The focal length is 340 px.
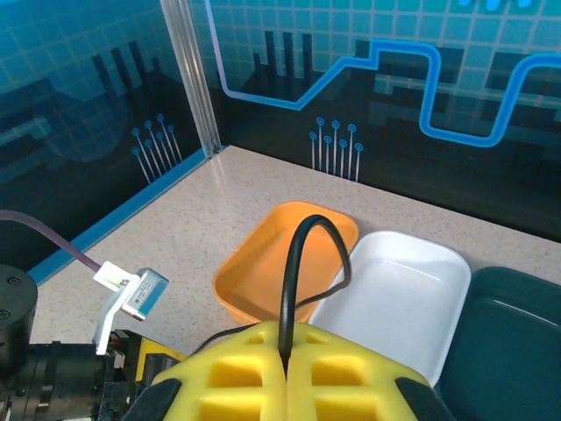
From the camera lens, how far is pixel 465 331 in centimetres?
47.7

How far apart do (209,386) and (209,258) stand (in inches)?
22.99

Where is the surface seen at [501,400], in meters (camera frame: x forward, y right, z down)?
(0.411, 0.266, 0.225)

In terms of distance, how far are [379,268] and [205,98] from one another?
606 mm

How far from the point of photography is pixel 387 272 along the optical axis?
22.23 inches

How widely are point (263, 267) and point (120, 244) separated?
306 mm

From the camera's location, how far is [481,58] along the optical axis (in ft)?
1.644

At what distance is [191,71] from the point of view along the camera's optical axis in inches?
32.36

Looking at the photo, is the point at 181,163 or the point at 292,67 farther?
the point at 181,163

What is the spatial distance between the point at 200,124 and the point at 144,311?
0.695 m

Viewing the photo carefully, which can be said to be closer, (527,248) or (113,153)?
(527,248)

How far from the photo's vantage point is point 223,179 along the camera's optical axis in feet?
2.687

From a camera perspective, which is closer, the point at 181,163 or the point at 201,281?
the point at 201,281

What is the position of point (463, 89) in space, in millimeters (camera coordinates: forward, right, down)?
(537, 287, -197)

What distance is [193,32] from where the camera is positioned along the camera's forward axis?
30.48 inches

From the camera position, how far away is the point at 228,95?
834 millimetres

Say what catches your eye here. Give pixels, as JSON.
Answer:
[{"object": "black cable", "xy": [294, 264]}]

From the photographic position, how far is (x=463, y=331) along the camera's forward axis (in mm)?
477
